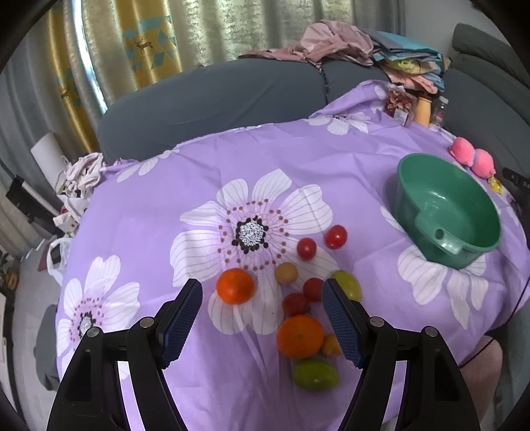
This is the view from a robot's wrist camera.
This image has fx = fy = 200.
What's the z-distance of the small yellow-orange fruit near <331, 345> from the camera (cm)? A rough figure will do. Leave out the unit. 16
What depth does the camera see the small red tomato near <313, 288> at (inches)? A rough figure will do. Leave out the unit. 8
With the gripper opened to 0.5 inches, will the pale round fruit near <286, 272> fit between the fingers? No
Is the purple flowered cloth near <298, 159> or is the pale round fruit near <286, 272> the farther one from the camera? purple flowered cloth
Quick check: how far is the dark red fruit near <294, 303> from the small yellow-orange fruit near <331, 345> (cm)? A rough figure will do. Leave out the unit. 6
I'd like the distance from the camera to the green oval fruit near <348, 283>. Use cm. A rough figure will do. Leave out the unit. 19
